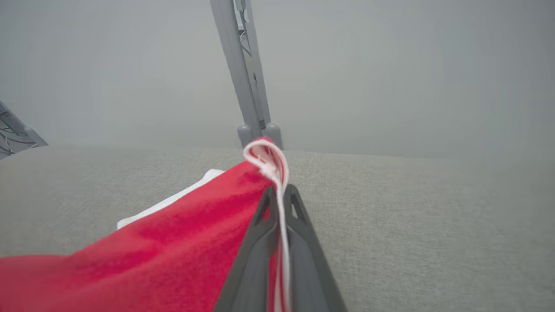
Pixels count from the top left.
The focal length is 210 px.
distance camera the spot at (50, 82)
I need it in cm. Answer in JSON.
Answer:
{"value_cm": 63.9}
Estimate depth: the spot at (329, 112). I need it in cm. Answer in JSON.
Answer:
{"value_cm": 48.2}
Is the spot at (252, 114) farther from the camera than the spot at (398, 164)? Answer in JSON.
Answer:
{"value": true}
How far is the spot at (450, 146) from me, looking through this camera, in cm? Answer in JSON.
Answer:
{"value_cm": 45.9}
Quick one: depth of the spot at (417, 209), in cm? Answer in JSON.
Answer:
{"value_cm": 20.3}
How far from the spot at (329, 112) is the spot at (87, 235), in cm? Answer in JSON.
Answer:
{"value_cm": 44.9}
